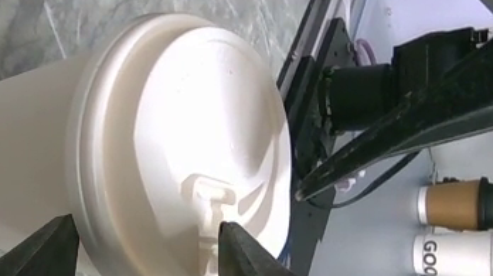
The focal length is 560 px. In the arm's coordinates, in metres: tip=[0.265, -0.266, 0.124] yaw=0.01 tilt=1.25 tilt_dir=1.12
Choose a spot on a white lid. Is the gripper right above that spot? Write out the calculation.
White lid: pixel (177, 152)
Where the gripper would land: (146, 232)
Gap right in the picture ~ 0.003 m
Gap up in the picture ~ 0.021 m
Picture right, in the arm's axes = (cos(yaw), sin(yaw)) = (cos(0.01), sin(0.01)) = (1.000, 0.010)
Picture up, in the arm's axes = (-sin(yaw), cos(yaw)) = (-0.010, 1.000)
Move = gap right * picture right + gap up * picture up = 0.003 * (1.000, 0.010) + 0.021 * (-0.010, 1.000) = (0.003, 0.021) m
New position = tip + move = (0.265, -0.266) + (0.003, 0.021) = (0.268, -0.245) m
Distance to move = sqrt(0.003**2 + 0.021**2) = 0.021 m
Lined up (within 0.02 m)? 0.021 >= 0.02, so no
